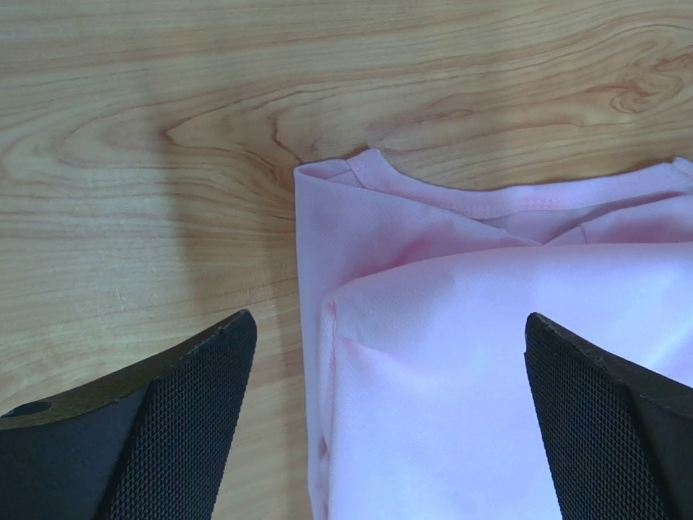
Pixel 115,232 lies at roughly 191 millimeters from the camera.
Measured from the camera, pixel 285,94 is 191 millimeters away.
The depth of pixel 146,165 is 187 millimeters.
